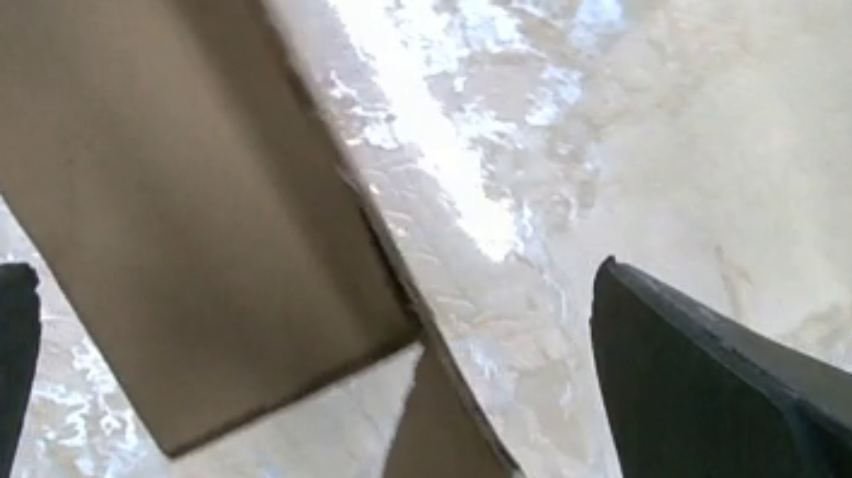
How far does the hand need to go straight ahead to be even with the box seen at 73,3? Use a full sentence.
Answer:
Measured along the approach axis, the fingertips are short of the box seen at 73,3 by 4.6 cm.
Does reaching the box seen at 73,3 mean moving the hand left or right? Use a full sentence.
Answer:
The box seen at 73,3 is positioned to the gripper's left.
